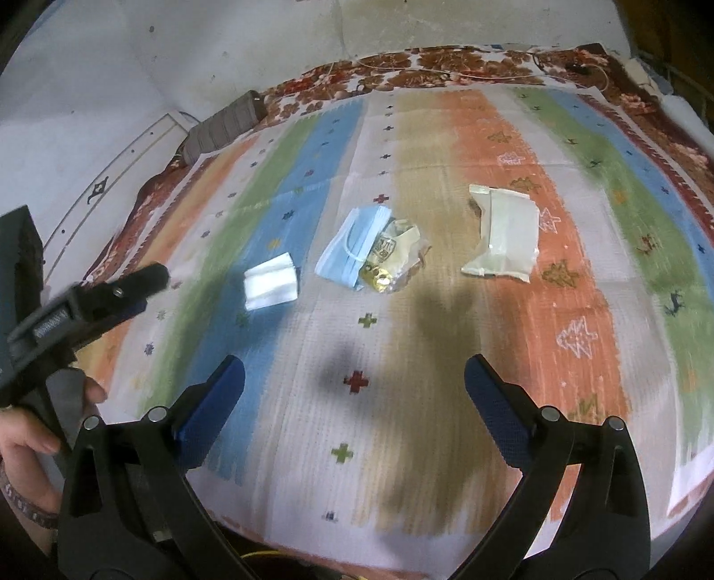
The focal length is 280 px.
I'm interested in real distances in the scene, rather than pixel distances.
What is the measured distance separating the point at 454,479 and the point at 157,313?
1.490ft

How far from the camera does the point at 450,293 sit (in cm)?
23.5

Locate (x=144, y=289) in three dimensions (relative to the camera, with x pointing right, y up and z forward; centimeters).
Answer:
(-12.3, -0.4, 12.6)

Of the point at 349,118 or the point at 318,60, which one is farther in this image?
the point at 318,60

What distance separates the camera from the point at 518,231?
0.669ft

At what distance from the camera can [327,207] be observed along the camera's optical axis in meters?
0.368

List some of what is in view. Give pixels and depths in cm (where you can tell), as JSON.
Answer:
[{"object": "cream plastic packet", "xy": [502, 234], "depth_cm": 20.8}, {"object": "crumpled clear-and-gold wrapper", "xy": [393, 261]}, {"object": "grey striped pillow", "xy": [223, 125], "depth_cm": 85.6}, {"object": "blue face mask", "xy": [355, 243], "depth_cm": 27.1}, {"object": "striped bedspread", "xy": [580, 312], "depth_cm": 17.8}, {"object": "folded white tissue", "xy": [271, 287], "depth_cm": 30.0}]

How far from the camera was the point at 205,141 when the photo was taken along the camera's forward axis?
85.9 cm

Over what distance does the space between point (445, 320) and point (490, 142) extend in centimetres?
31.8

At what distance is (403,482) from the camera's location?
150 mm

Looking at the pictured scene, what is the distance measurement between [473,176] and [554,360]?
25.1cm

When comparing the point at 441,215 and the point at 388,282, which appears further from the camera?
the point at 441,215

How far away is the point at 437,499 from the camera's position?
13.4 cm

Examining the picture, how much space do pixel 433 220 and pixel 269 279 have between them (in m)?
0.198

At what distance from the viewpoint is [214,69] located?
843 millimetres

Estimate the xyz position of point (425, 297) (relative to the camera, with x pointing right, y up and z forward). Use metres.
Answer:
(0.064, -0.014, 0.240)

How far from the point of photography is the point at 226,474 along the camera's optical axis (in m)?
0.186

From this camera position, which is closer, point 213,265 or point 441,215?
point 441,215
